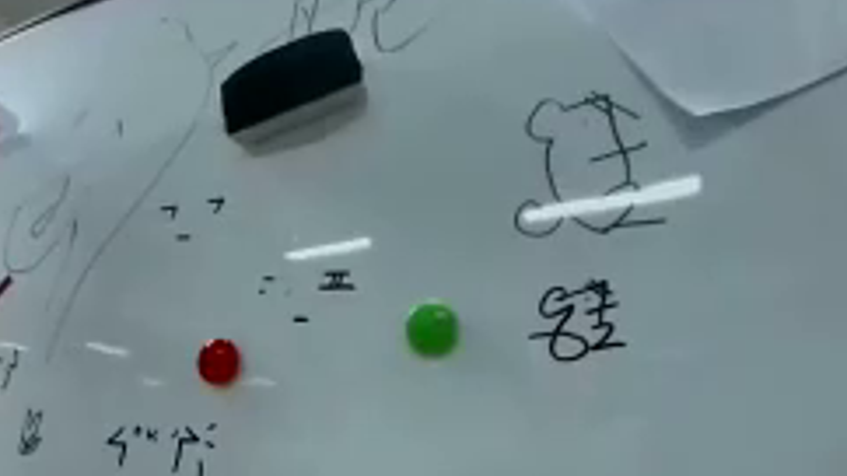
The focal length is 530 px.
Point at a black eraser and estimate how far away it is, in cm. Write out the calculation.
Location: (316, 75)
Edges: (226, 111), (355, 58)
Size in pixels = √((355 − 226)² + (111 − 58)²) = 139 px
True size ≈ 10.5 cm
Depth = focal length × true size / size in pixels = 530 × 10.5 / 139 = 40.0 cm
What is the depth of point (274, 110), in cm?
37.9
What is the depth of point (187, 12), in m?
0.515
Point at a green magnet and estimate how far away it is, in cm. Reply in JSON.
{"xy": [432, 330], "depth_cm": 29.7}
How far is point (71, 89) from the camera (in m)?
0.528
